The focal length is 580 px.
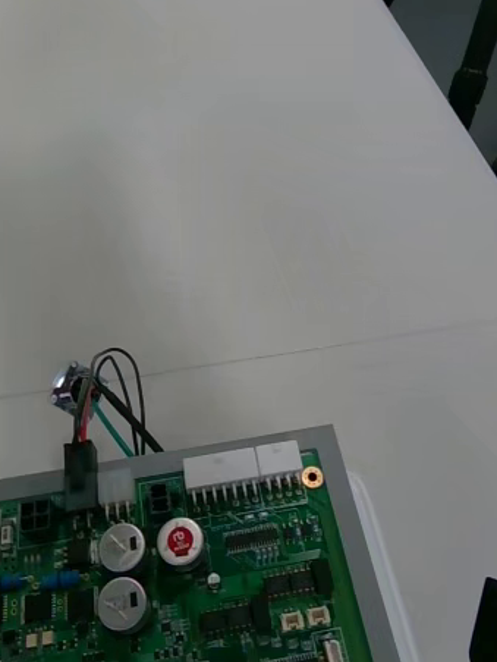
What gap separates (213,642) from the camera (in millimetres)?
218

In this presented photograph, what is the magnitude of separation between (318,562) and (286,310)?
0.914 feet

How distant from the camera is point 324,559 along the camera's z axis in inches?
9.01

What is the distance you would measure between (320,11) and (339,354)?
1.743 ft

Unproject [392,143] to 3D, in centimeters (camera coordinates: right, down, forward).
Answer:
(15.0, -19.7, 60.3)

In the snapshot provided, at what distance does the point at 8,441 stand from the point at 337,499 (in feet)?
0.908

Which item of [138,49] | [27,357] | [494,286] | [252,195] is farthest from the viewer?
[138,49]

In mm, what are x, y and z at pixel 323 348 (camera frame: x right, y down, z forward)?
(59, 14, 464)

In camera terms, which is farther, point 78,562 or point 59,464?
point 59,464

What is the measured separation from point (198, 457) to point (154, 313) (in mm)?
249

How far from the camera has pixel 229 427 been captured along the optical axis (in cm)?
42.7

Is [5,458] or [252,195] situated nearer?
[5,458]

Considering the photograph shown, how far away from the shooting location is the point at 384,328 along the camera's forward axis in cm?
47.5

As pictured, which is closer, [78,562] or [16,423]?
[78,562]

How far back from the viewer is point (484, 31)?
0.849m

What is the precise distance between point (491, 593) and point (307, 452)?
16.7 cm

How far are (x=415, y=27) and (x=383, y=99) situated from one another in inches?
69.90

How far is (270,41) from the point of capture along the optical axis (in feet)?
2.329

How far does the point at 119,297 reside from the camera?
1.612ft

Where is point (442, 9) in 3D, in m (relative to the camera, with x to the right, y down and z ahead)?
(0.741, -1.232, 2.181)

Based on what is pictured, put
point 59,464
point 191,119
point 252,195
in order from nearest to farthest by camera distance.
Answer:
point 59,464, point 252,195, point 191,119

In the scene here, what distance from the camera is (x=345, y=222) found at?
21.24 inches

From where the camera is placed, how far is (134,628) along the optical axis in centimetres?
21.2
